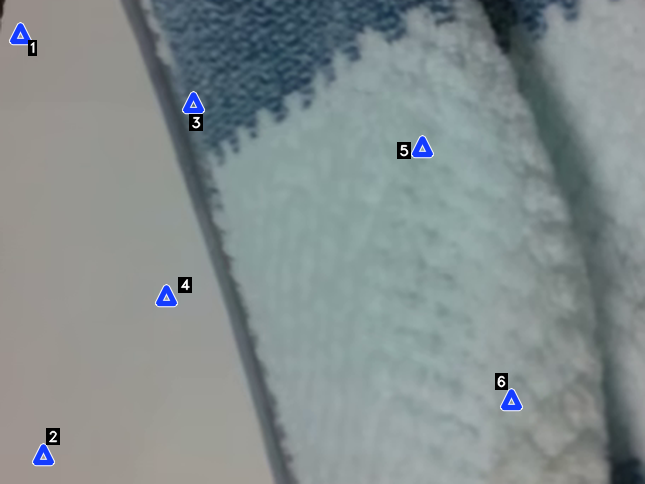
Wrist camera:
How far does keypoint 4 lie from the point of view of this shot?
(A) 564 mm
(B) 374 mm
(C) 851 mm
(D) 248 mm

D

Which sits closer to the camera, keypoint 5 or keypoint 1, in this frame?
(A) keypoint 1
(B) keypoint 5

B

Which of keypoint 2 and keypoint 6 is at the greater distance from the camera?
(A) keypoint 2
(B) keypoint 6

A

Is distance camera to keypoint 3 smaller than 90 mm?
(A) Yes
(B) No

B

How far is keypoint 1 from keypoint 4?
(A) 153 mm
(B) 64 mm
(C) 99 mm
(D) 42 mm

C

